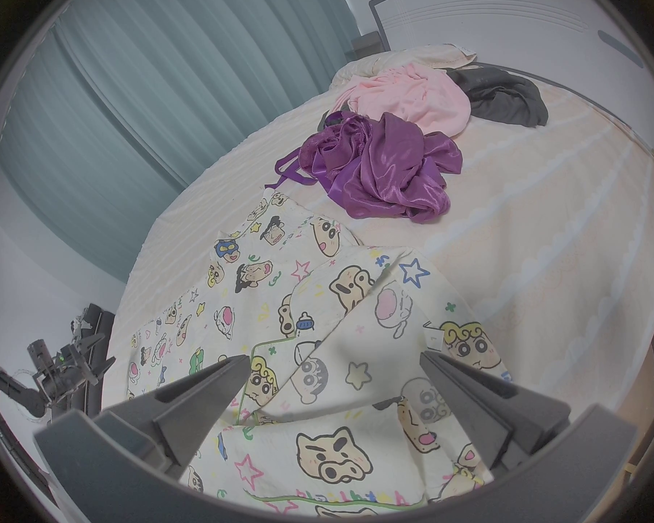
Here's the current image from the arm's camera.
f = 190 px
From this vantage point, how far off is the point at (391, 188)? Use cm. 17.1 centimetres
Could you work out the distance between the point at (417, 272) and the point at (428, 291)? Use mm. 18 millimetres
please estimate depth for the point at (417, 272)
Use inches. 5.8 inches
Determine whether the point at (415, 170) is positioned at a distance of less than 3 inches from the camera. no
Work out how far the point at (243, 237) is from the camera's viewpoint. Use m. 0.302 metres
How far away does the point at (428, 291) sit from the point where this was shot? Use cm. 14.1 centimetres
